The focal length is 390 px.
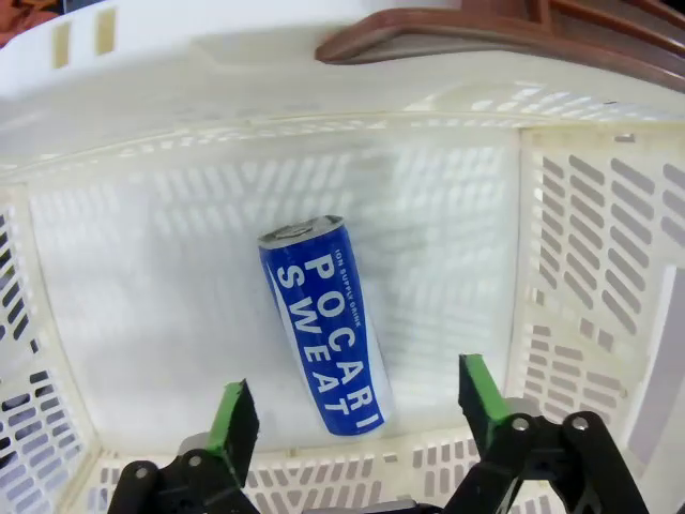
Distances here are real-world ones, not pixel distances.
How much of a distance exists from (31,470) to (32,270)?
0.14 metres

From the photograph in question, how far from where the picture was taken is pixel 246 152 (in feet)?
0.74

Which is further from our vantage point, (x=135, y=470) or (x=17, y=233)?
(x=17, y=233)

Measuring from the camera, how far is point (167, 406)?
0.26 m

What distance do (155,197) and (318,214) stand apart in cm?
10.4

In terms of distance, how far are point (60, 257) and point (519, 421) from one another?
0.905ft

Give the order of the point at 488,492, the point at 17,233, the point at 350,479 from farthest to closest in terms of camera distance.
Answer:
the point at 350,479 > the point at 17,233 > the point at 488,492

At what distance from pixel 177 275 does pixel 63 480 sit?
0.626 ft

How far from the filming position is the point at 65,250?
0.718ft

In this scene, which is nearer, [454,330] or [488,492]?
[488,492]

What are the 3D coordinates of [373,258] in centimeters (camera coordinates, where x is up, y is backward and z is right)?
(0.4, -25.4, 2.4)

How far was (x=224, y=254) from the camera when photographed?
0.787 feet

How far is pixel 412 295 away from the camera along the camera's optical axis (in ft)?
0.88

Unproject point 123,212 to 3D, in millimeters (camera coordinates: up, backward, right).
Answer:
(34, -221, -136)

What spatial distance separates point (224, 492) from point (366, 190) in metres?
0.20

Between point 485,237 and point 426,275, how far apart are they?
2.07 inches

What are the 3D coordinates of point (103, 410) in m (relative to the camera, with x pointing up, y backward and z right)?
(-0.113, -0.250, -0.182)

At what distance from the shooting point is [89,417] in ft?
0.82

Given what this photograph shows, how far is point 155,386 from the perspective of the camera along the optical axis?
0.825 ft

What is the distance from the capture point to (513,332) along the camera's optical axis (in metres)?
0.28

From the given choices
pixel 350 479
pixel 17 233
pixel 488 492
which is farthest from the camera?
pixel 350 479

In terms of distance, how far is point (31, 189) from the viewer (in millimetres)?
203

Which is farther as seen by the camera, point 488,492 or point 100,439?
point 100,439
